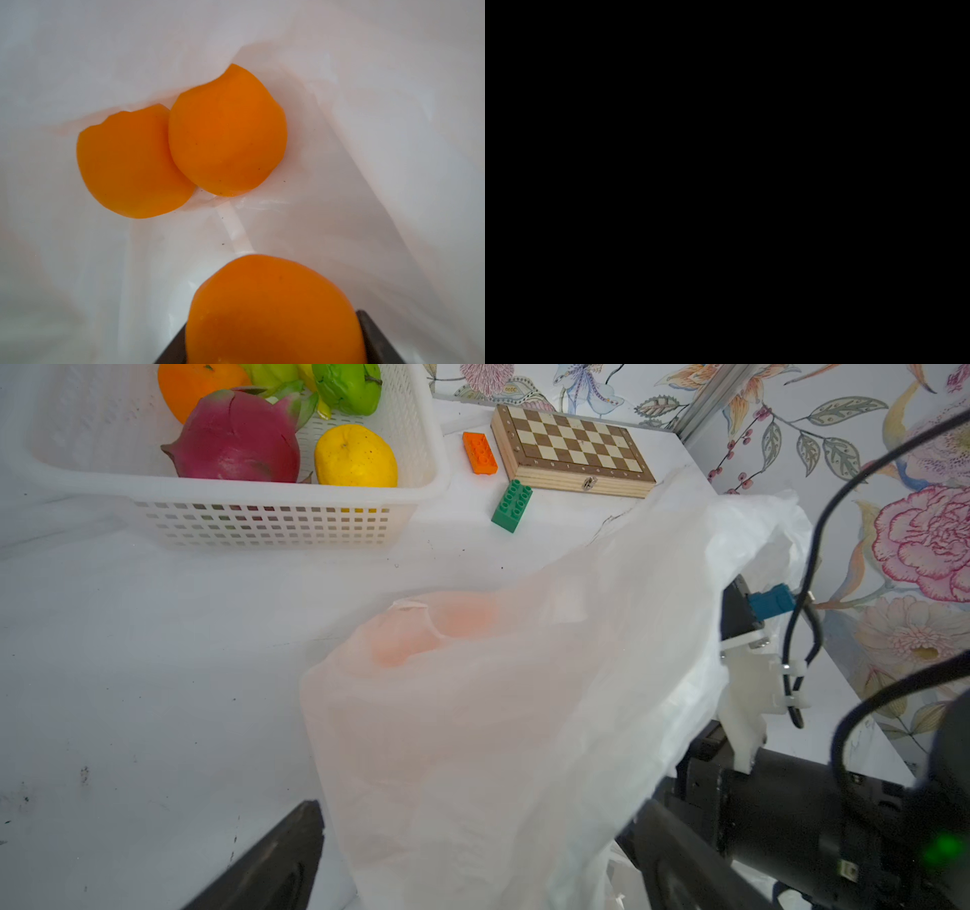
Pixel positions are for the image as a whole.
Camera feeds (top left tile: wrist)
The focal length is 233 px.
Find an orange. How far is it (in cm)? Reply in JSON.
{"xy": [272, 359], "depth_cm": 6.5}
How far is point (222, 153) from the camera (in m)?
0.135
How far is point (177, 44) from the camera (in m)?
0.221
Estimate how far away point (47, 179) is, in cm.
26.2
